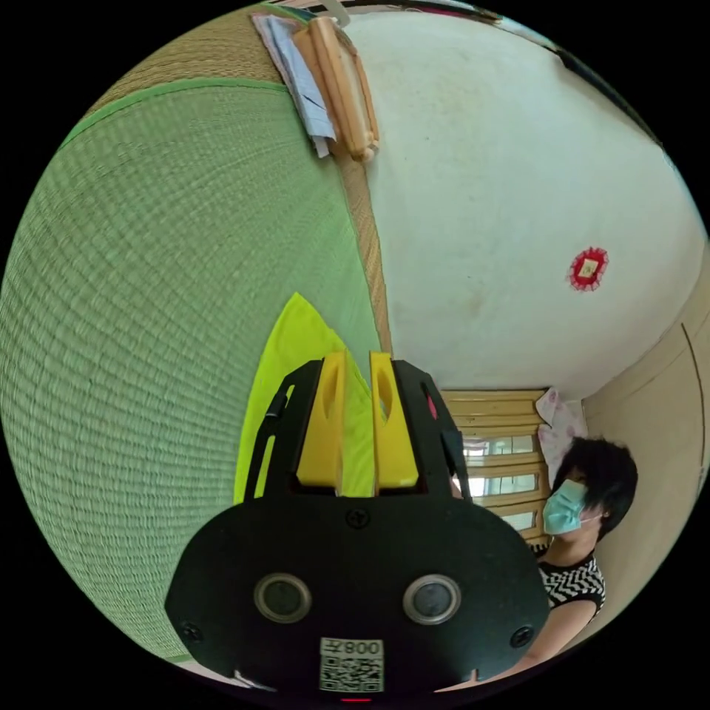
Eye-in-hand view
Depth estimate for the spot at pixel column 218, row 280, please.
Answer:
18.6 centimeters
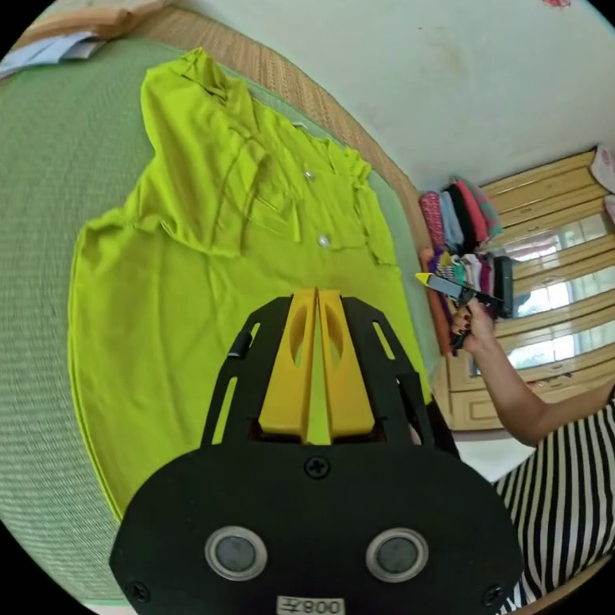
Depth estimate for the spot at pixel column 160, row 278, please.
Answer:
20.3 centimeters
